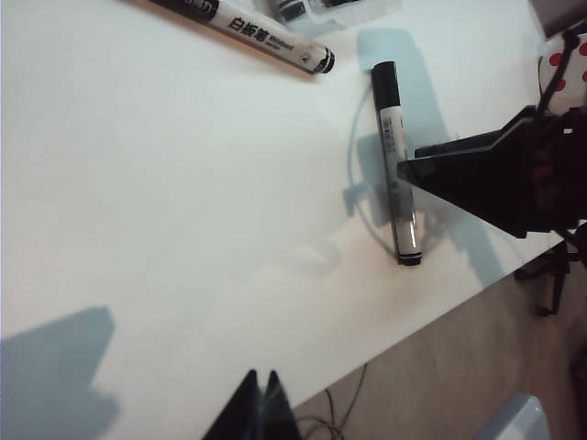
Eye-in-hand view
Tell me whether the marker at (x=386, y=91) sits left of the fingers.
nope

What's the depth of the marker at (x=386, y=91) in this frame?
about 29.0 centimeters

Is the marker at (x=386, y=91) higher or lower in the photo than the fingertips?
higher

